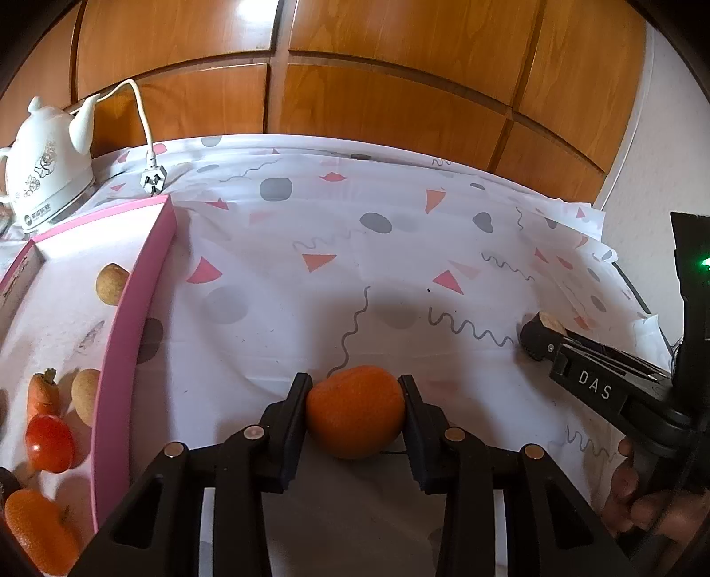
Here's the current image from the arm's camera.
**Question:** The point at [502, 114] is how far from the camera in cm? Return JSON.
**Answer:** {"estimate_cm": 32.4}

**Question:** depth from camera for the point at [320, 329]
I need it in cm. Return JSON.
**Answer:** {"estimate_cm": 15.1}

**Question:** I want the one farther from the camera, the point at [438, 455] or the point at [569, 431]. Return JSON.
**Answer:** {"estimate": "point at [569, 431]"}

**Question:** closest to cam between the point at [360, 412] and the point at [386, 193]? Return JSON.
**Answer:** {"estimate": "point at [360, 412]"}

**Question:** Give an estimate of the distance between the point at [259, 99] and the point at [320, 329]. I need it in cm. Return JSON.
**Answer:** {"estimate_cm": 35.8}

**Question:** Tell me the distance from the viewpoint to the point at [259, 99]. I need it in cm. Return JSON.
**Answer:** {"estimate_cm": 28.7}

